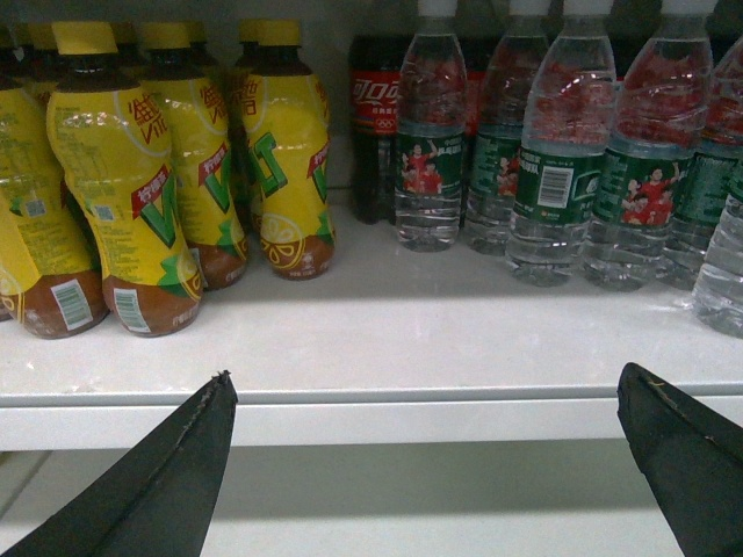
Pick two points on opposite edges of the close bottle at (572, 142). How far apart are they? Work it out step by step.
Actual span ≈ 6.1 cm
Opposite edges: (522, 134), (604, 148)
Span in pixels = sqrt((604 - 522)^2 + (148 - 134)^2) = 83 px
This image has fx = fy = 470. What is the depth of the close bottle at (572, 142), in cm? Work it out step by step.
Depth = focal length * actual span / span in pixels = 470 * 6.1 / 83 = 34.5 cm
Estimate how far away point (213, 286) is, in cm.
39.7
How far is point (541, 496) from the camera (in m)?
0.515
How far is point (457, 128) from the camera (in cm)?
41.0
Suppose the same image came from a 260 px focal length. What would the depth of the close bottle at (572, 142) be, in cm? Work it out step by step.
Depth = focal length * actual span / span in pixels = 260 * 6.1 / 83 = 19.1 cm
